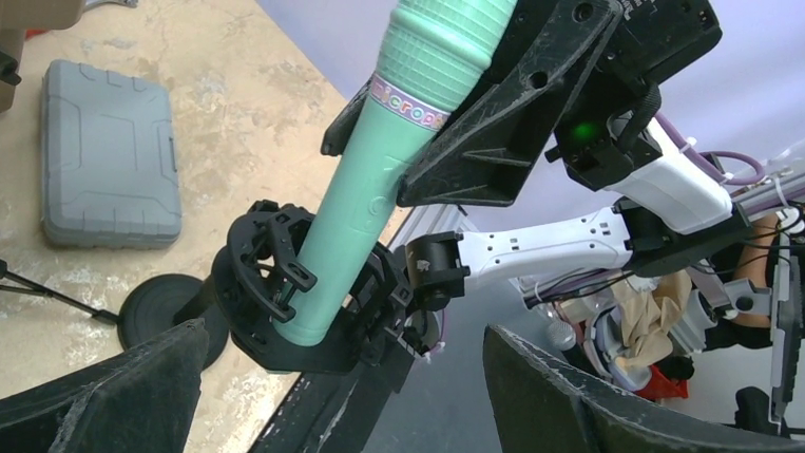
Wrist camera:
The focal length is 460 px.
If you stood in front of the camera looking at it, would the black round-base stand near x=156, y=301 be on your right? yes
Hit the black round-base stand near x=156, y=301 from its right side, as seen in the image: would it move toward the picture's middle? no
